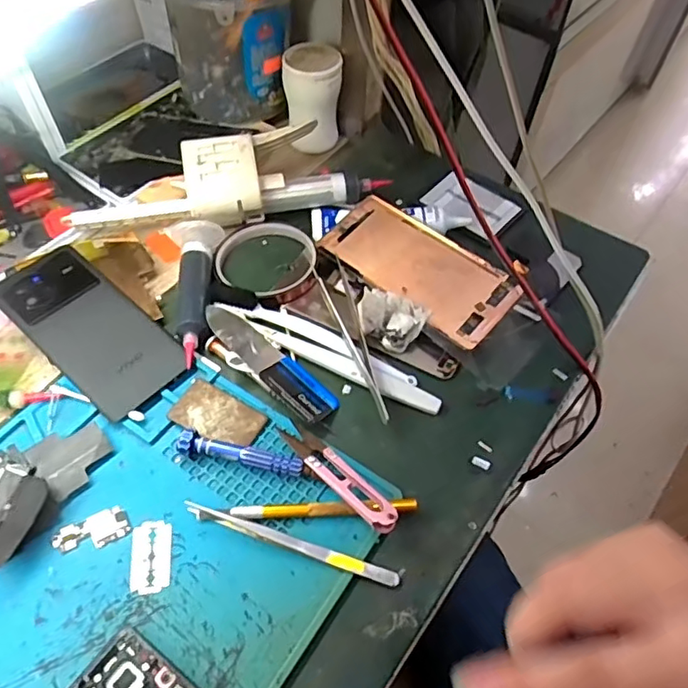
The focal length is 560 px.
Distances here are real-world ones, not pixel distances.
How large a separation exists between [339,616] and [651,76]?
2.415 m

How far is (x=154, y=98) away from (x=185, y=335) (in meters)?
0.316

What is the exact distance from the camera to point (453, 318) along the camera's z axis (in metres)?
0.424

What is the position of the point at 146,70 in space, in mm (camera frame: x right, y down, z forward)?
(-218, -301, 632)

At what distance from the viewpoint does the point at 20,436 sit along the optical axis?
37.1 centimetres

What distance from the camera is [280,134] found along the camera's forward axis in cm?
49.9

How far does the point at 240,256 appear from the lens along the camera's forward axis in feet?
1.594

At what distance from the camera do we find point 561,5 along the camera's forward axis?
99.2 centimetres

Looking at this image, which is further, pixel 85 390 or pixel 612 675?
pixel 85 390

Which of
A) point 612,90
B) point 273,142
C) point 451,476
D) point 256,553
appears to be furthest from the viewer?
point 612,90

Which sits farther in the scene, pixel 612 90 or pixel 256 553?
pixel 612 90

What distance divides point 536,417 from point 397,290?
142mm

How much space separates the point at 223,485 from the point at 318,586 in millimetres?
89

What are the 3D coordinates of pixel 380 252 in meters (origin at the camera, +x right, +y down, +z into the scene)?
(0.030, -0.075, 0.465)

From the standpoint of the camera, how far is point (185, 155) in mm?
471

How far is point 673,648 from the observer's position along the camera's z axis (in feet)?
0.638

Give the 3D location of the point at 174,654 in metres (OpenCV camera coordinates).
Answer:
(-0.094, 0.172, 0.302)

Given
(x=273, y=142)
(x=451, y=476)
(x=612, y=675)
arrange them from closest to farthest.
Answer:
(x=612, y=675), (x=451, y=476), (x=273, y=142)

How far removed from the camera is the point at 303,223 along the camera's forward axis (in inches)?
19.76

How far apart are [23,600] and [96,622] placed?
4.6 cm

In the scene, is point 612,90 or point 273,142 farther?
point 612,90

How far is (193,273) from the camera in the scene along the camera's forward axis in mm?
447

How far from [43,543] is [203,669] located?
0.125 metres
